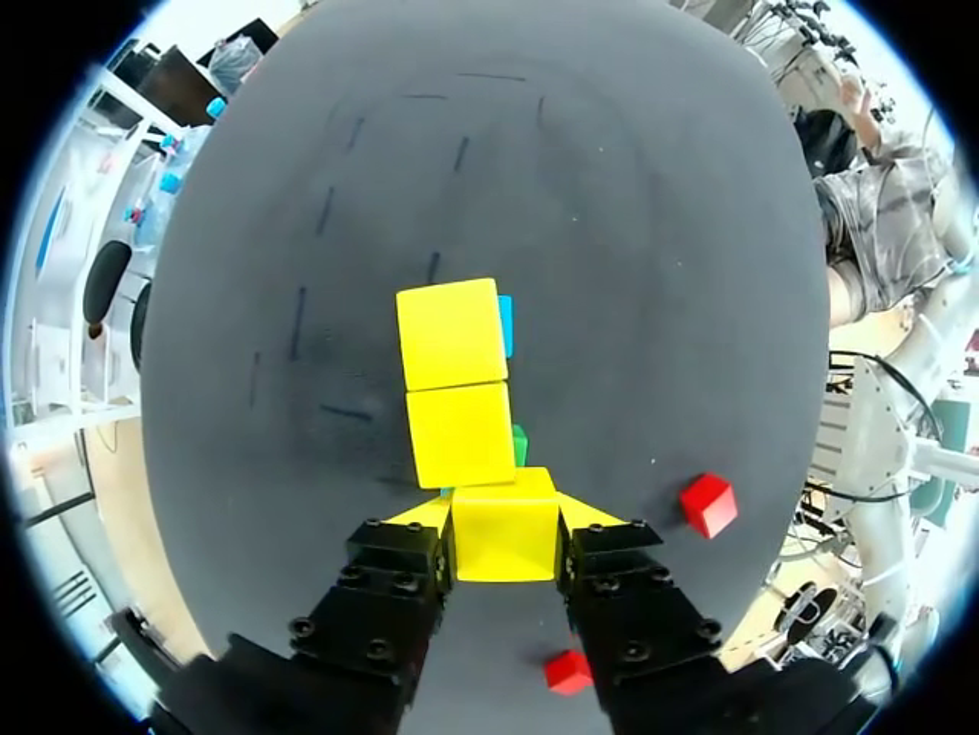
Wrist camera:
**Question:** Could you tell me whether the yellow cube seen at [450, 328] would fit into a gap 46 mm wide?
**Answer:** Yep

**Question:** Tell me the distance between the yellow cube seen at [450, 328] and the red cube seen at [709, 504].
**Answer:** 193 mm

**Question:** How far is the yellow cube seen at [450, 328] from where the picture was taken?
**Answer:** 93 mm

